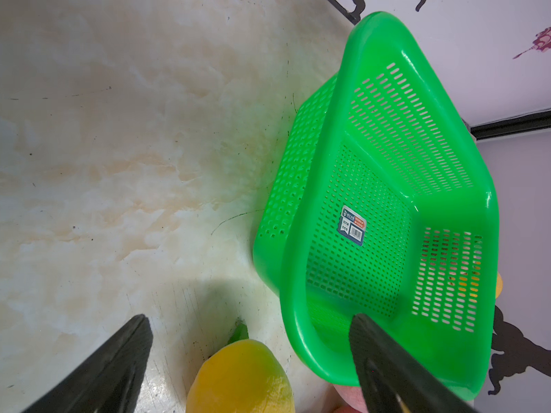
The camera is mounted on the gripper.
> The green basket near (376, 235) right of the gripper? Return a boolean.
true
> 9 cm forward along the gripper axis — would that still leave it short of the green basket? Return a boolean.
true
